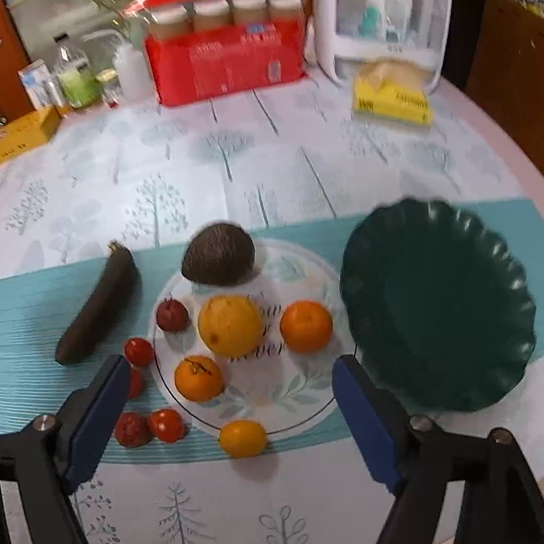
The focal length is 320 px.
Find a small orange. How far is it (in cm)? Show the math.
Location: (306, 324)
Opposite edges: (279, 326), (332, 326)
Apparent size = 332 - 279 = 53 px
True size ≈ 4.4 cm
Distance from the camera = focal length * true size / apparent size = 320 * 4.4 / 53 = 26.6 cm
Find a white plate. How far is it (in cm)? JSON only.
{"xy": [277, 387], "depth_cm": 25.5}
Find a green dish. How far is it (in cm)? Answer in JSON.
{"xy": [441, 308], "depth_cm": 26.4}
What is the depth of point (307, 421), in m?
0.236
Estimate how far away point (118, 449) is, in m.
0.236
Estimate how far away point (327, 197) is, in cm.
36.0
